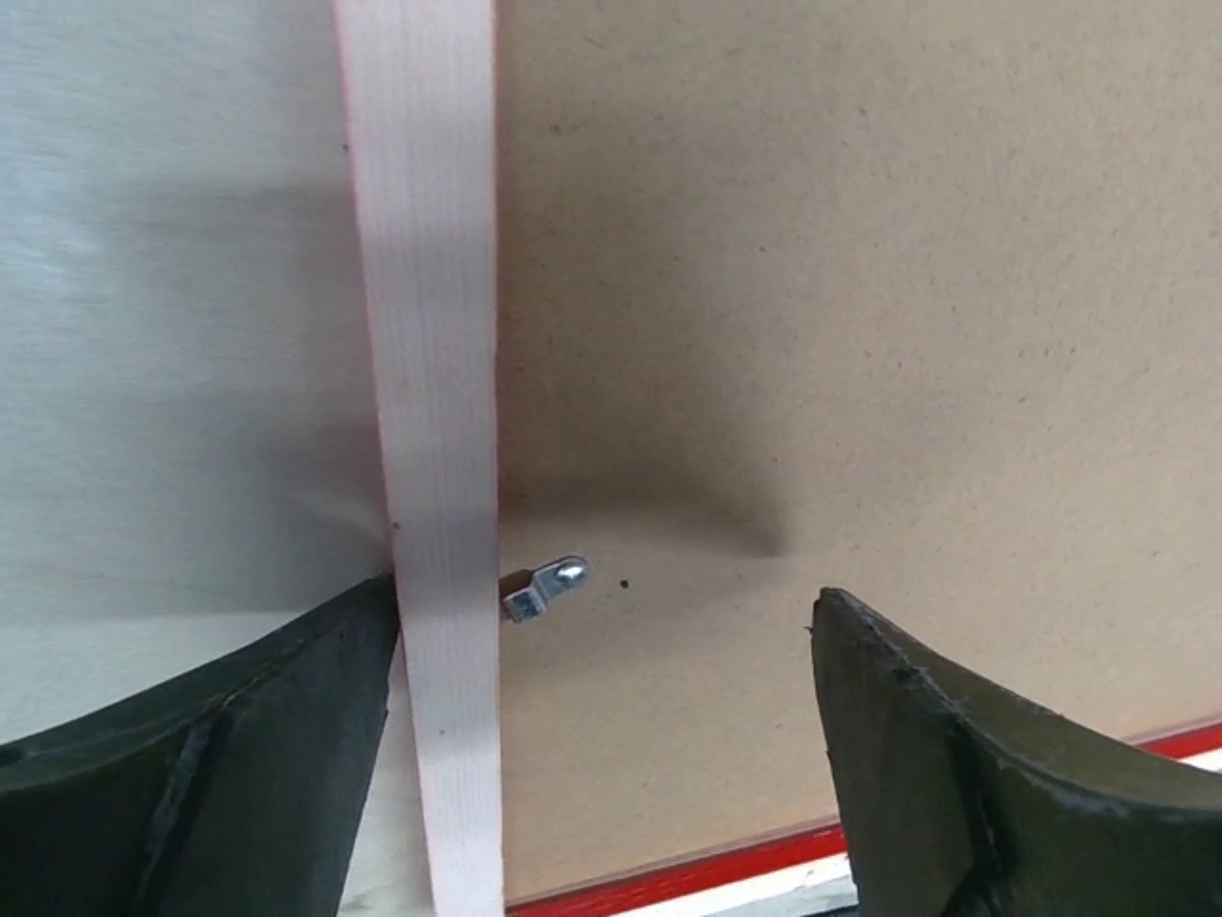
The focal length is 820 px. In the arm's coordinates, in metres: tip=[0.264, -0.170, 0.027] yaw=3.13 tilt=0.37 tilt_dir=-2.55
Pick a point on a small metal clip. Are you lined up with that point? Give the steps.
Small metal clip: pixel (527, 587)
Where the gripper would land: (588, 554)
Gap right in the image ~ -0.012 m
Gap up in the image ~ -0.004 m
Image right, in the arm's axes = (cos(yaw), sin(yaw)) = (cos(3.13), sin(3.13)) = (-1.000, 0.012)
Image up, in the arm's axes = (-sin(yaw), cos(yaw)) = (-0.012, -1.000)
Move = gap right * image right + gap up * image up = -0.012 * (-1.000, 0.012) + (-0.004) * (-0.012, -1.000) = (0.012, 0.004) m
Target = tip + move = (0.264, -0.170) + (0.012, 0.004) = (0.276, -0.166) m
Length of the move = sqrt(0.012**2 + 0.004**2) = 0.013 m
Lined up (within 0.02 m)? 0.013 < 0.02, so yes
